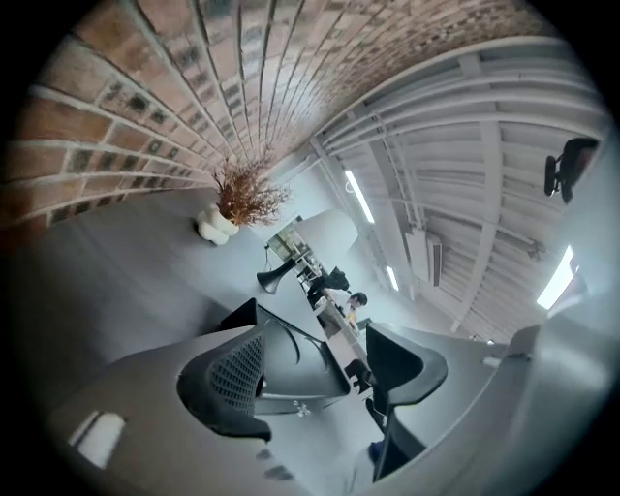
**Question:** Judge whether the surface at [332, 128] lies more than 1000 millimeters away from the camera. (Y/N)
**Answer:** Y

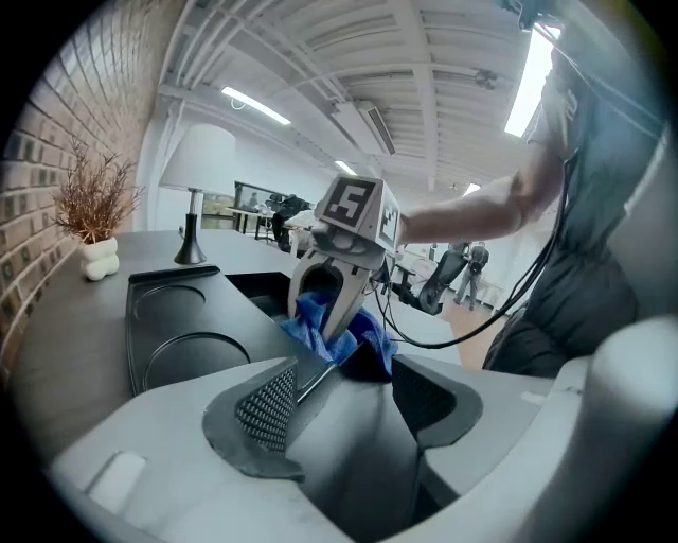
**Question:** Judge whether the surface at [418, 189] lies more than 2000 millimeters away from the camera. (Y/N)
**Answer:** Y

